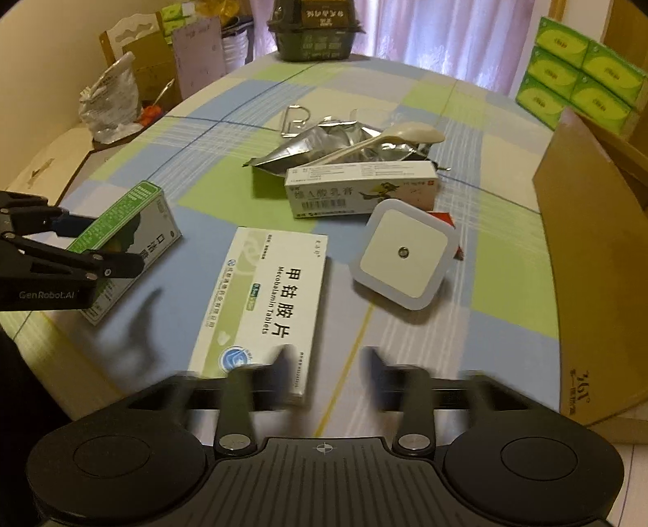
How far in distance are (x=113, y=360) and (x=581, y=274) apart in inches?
14.96

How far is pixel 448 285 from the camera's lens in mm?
233

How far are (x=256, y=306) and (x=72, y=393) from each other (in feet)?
0.560

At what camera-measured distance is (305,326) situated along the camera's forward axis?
0.178 m

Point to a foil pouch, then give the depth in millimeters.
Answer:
[325, 144], 276 millimeters

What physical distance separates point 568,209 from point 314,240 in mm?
253

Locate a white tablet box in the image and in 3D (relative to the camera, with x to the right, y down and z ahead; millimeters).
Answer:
[267, 299], at (-35, 22, 188)

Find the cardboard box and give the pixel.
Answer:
(590,263)

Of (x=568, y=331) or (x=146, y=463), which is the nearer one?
(x=146, y=463)

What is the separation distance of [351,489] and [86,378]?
0.752 feet

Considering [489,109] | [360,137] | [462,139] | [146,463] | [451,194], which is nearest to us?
[146,463]

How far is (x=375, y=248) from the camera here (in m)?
0.208

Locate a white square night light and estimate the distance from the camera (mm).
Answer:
(402,252), 202 mm

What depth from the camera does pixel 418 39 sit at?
3.791ft

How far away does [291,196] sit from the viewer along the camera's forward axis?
0.827 ft

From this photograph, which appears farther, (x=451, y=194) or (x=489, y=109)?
(x=489, y=109)

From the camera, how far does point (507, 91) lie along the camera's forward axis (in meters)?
1.116

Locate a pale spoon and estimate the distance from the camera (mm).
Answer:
(390, 138), 259 mm

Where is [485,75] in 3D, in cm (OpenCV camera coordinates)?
(77.9, -92.2, 113.3)

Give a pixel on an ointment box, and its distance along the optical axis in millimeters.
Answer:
(361, 188), 243 millimeters

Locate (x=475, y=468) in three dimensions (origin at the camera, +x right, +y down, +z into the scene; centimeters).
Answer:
(2.9, 3.8, 4.3)

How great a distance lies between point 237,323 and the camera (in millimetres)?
178

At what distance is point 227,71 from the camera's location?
1260 millimetres
